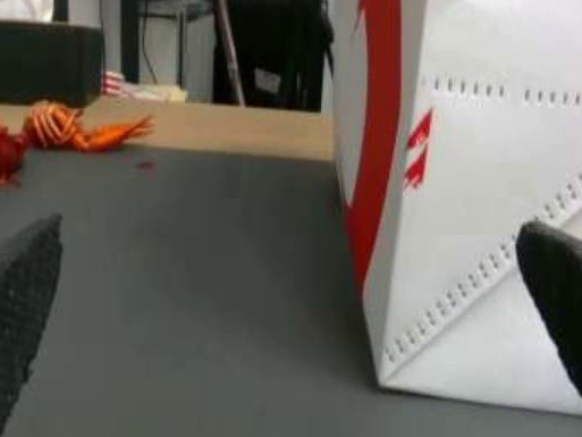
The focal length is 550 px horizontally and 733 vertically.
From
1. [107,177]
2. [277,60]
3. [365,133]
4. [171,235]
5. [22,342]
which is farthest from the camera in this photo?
[277,60]

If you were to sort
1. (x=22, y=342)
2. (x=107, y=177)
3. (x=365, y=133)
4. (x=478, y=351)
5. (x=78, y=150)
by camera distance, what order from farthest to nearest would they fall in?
(x=78, y=150), (x=107, y=177), (x=365, y=133), (x=478, y=351), (x=22, y=342)

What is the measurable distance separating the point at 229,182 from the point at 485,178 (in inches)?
11.23

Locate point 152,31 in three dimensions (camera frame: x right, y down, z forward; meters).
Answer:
(-0.469, -0.474, 1.835)

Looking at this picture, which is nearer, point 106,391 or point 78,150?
point 106,391

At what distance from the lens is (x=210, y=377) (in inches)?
9.12

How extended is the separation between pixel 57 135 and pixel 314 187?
0.794 feet

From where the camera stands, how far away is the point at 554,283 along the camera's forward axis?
118 millimetres

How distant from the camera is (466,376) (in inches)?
9.08

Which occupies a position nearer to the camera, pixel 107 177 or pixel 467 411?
pixel 467 411

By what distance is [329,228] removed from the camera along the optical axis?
0.39m

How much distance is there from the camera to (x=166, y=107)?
74.0 cm

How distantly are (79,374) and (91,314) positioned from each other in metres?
0.04

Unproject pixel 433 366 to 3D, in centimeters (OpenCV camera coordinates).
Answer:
(5.7, 4.5, 23.0)

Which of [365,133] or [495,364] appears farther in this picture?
[365,133]

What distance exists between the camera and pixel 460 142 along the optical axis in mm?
210

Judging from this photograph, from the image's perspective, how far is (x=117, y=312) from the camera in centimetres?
26.8

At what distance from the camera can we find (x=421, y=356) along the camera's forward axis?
229 millimetres

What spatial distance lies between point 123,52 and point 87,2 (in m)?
0.31

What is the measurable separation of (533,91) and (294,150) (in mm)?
389

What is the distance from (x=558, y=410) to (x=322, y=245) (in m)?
0.16

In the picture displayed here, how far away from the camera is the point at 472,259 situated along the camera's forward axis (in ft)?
0.72

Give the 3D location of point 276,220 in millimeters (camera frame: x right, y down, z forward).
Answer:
(-11, 1, 397)
